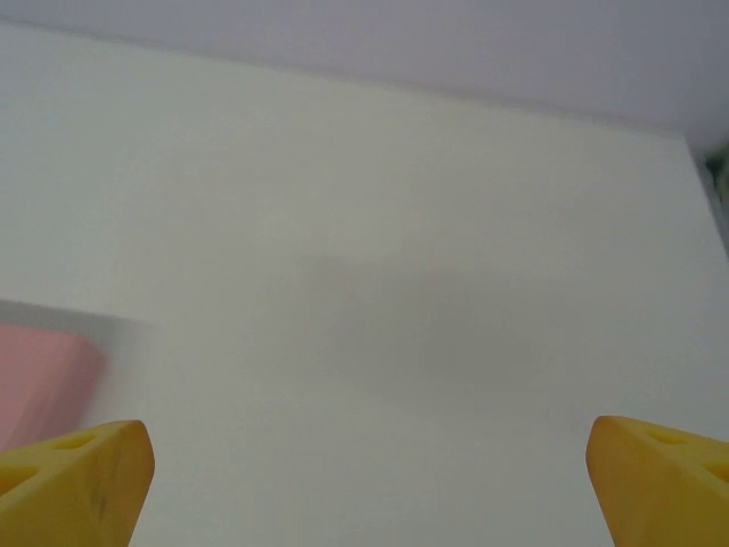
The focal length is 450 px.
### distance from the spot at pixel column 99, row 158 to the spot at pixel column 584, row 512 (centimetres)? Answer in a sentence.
The spot at pixel column 99, row 158 and the spot at pixel column 584, row 512 are 45.9 cm apart.

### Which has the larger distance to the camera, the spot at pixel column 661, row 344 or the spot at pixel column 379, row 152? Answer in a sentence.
Measured from the camera, the farther of the spot at pixel column 661, row 344 and the spot at pixel column 379, row 152 is the spot at pixel column 379, row 152.

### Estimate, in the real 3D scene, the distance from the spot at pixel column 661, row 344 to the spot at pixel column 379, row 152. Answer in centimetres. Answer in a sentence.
From the spot at pixel column 661, row 344 to the spot at pixel column 379, row 152 it is 28.7 cm.

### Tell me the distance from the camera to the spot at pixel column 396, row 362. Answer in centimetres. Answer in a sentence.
The spot at pixel column 396, row 362 is at a depth of 31.0 cm.

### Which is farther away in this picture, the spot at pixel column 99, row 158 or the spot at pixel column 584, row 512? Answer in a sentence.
Of the spot at pixel column 99, row 158 and the spot at pixel column 584, row 512, the one farther from the camera is the spot at pixel column 99, row 158.

